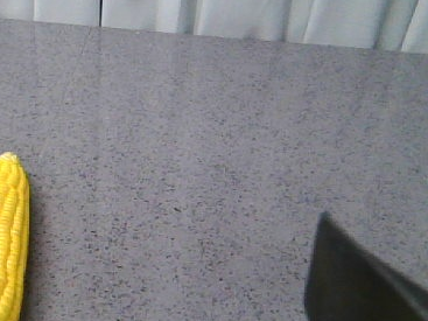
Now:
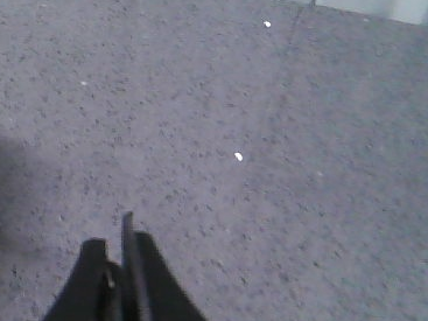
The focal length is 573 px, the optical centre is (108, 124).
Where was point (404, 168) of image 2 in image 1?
[163, 111]
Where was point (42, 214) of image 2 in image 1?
out of view
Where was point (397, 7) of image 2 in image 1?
[157, 23]
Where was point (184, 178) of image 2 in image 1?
[4, 132]
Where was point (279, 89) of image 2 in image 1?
[75, 76]
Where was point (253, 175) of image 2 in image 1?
[57, 125]
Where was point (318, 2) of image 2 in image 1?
[103, 25]
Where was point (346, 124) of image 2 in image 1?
[124, 91]
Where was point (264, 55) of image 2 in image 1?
[64, 58]
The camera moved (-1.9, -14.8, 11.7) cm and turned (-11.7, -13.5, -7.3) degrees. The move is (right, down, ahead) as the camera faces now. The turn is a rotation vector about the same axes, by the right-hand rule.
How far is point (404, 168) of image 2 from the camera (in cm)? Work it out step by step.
Match in image 1: (163, 111)
Lens distortion: small
Without the rotation = (163, 111) rotated by (11.7, 13.5, 7.3) degrees = (318, 4)
Parallax in y = 4 - 168 = -164 px
Pixels from centre = 4 - 124 = -120 px
Depth = (focal length * move down - pixels from centre * move ahead) / parallax = (573 * (-14.8) - (-120) * 11.7) / (-164) = (-8480.4 - (-1404)) / (-164) = -7076.4 / (-164) = 43.1 cm
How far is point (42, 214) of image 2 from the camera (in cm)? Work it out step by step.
Match in image 1: out of view, so can't triangulate
Estimated depth ~ 40.2 cm
